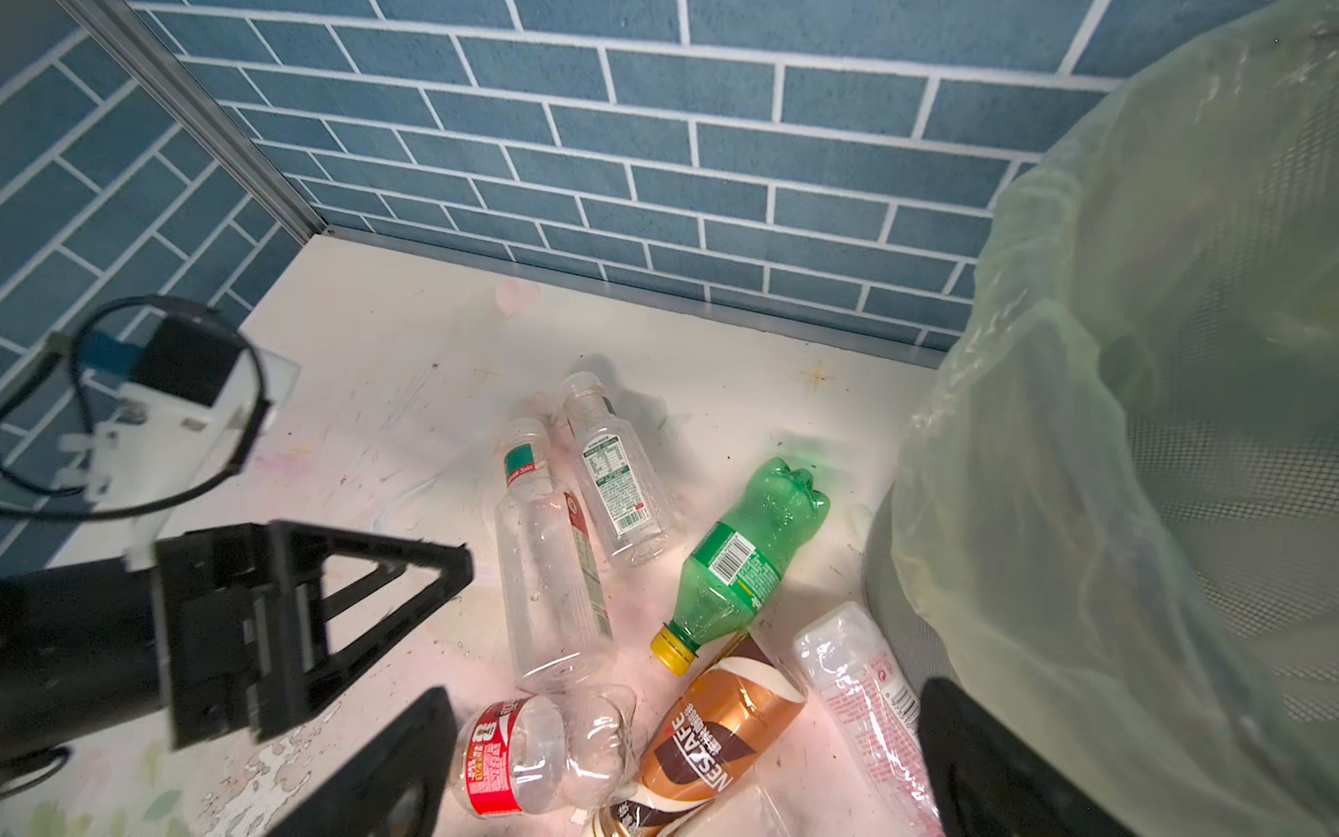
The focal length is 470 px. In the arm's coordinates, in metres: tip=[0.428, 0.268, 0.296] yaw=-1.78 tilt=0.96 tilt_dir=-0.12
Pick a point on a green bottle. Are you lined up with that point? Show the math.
Green bottle: at (747, 559)
Going straight down, the gripper lands at: (722, 706)
Offset right in the picture ~ 0.020 m
Offset up in the picture ~ 0.083 m
Picture right, in the arm's axes = (cos(yaw), sin(yaw)) = (cos(-1.78), sin(-1.78)) = (-0.208, -0.978)
Picture up, in the arm's axes = (-sin(yaw), cos(yaw)) = (0.978, -0.208)
Move = offset right * picture right + offset up * picture up = 0.020 * (-0.208, -0.978) + 0.083 * (0.978, -0.208) = (0.077, -0.037) m
Target = tip + move = (0.428, 0.268) + (0.077, -0.037) = (0.505, 0.231) m
Distance to move = sqrt(0.077**2 + (-0.037)**2) = 0.085 m
Lined up (within 0.02 m)? 0.085 >= 0.02, so no
